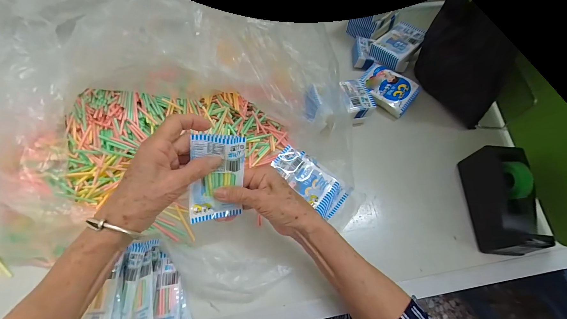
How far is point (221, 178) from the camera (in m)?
0.290
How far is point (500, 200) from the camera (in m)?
0.346
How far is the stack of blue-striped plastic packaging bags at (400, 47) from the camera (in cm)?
51.5
